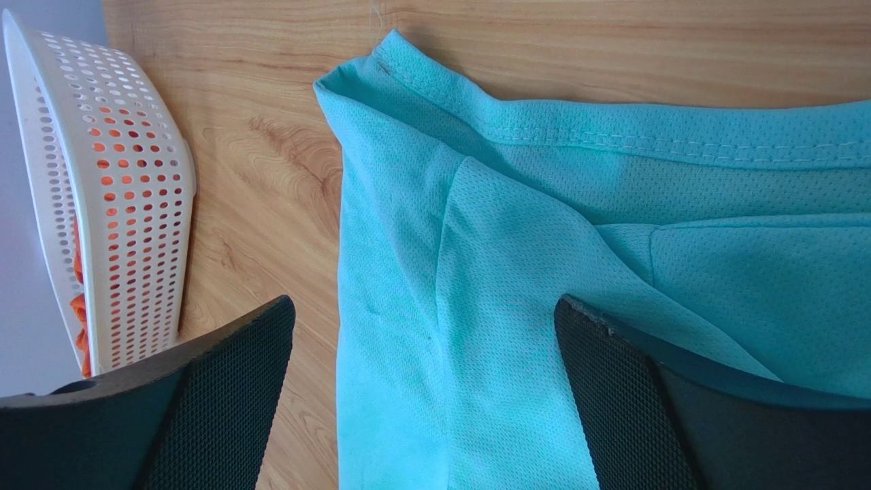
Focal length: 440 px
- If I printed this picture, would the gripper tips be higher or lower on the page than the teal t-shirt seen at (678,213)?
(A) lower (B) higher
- (A)
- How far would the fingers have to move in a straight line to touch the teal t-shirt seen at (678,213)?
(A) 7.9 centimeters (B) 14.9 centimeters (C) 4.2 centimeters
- (A)
